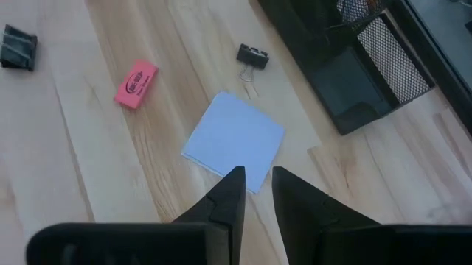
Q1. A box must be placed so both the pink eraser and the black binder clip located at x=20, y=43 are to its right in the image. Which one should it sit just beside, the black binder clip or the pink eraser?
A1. the black binder clip

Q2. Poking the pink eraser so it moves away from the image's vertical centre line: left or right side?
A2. right

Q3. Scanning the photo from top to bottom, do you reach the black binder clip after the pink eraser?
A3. no

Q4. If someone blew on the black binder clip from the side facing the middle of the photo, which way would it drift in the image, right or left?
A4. left

